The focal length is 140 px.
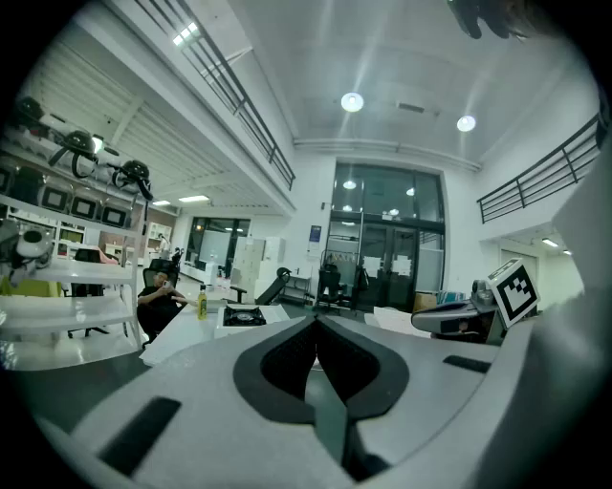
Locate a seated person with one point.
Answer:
[161, 293]

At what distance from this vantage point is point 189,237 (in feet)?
15.890

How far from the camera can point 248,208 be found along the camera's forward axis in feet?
14.561

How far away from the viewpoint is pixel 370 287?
3621 mm

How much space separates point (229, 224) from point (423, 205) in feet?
21.141

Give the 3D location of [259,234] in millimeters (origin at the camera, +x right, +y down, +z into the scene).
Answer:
(-1583, -313, 4216)

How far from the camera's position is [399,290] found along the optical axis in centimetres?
347.2

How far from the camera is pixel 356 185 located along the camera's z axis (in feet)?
13.644

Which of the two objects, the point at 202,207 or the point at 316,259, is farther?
the point at 202,207

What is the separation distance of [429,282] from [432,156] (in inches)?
148.72

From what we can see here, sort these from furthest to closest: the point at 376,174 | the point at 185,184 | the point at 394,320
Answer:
the point at 376,174 > the point at 185,184 > the point at 394,320

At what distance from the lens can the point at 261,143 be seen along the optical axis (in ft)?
8.032

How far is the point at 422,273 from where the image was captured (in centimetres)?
343.1

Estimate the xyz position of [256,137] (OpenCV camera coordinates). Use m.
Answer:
(-1.048, -2.047, 2.273)

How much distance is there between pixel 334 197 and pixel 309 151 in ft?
6.124

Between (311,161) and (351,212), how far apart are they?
2119 mm

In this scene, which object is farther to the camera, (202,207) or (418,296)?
(202,207)

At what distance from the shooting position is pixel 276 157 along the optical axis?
10.203 feet
